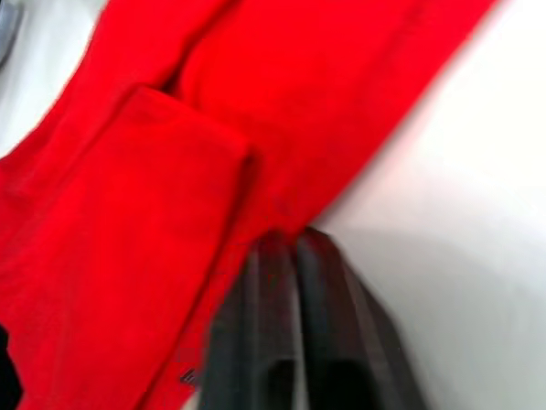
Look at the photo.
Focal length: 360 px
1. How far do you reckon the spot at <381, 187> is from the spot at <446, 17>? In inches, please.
1.7in
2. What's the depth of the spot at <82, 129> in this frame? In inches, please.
6.3in
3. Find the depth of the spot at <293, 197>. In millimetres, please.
93mm
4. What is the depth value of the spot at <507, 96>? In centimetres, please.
7.9cm
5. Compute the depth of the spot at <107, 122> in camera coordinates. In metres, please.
0.148m
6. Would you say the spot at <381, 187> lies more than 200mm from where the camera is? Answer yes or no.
No
